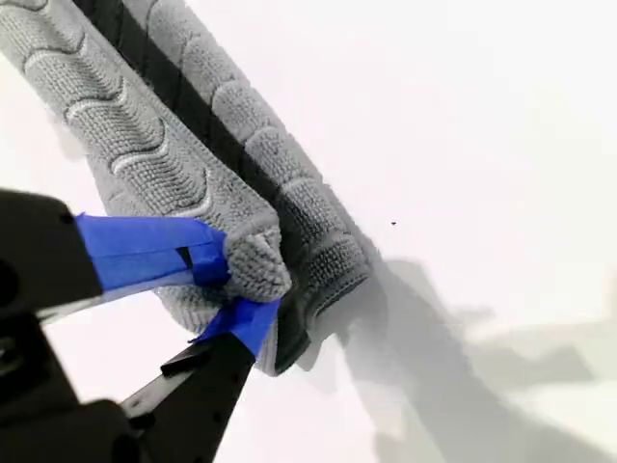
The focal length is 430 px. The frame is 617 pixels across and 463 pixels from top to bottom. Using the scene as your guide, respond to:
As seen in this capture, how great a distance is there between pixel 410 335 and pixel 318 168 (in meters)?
0.070

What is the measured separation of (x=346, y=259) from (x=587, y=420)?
0.089 metres

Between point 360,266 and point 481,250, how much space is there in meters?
0.040

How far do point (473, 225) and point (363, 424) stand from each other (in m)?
0.094

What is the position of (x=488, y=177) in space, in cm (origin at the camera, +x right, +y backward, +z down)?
(5.4, -13.3, -1.6)

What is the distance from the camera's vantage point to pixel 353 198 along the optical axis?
0.158m

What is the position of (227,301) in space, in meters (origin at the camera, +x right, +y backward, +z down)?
(-0.025, -0.128, 0.021)

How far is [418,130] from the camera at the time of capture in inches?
5.51

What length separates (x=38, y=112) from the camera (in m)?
0.247

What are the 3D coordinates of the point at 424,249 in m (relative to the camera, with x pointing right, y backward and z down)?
(0.039, -0.149, 0.006)

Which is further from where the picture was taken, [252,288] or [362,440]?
[362,440]

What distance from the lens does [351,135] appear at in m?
0.153

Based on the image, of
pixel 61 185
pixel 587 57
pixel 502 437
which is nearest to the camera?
pixel 587 57

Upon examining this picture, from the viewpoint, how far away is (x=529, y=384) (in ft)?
0.461

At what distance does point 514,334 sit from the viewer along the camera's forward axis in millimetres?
140

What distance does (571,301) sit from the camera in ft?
0.424

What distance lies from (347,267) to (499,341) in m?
0.055

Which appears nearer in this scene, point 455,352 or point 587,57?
point 587,57

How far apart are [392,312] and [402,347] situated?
14 millimetres

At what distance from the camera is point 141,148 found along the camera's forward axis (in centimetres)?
14.3

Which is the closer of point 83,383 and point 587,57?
point 587,57

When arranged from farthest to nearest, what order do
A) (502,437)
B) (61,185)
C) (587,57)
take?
(61,185), (502,437), (587,57)

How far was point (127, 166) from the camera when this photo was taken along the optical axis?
0.141 meters
